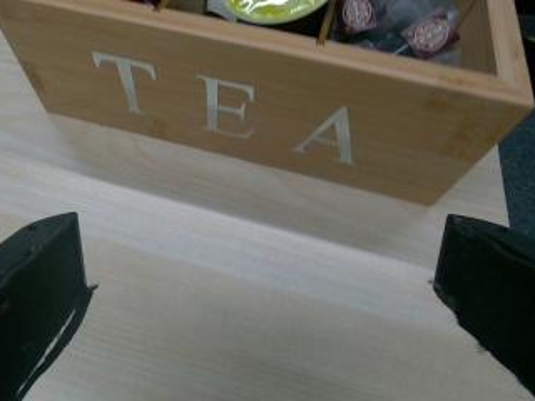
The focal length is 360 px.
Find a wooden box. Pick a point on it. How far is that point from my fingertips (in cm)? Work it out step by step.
Where the fingertips would meet: at (255, 221), depth: about 11.2 cm
Wooden box: at (371, 121), depth: about 15.6 cm
Ahead = object depth - fingertip depth = 15.6 - 11.2 = 4.4 cm
Right of the fingertips: about 5.4 cm
Down from the fingertips: about -4.1 cm
Straight-line distance = sqrt(ahead^2 + right^2 + down^2) = sqrt(4.4^2 + 5.4^2 + (-4.1)^2) = 8.1 cm
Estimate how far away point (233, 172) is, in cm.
20.2
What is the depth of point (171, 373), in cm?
15.0
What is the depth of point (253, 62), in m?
0.149
